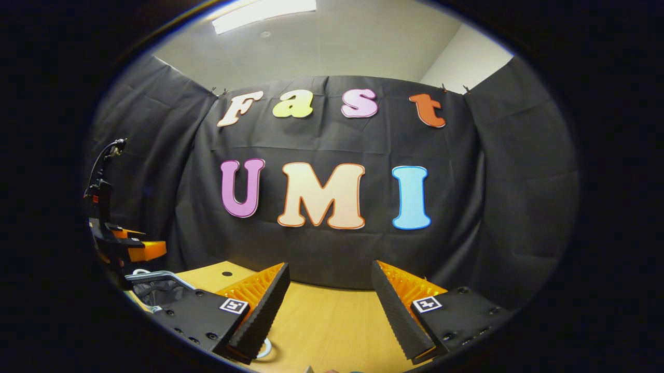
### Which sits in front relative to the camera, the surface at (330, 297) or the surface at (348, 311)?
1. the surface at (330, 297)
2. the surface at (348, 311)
2

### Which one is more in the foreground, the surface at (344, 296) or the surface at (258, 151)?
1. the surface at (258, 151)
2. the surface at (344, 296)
2

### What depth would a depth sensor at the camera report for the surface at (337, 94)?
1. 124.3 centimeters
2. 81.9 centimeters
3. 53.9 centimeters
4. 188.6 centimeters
2

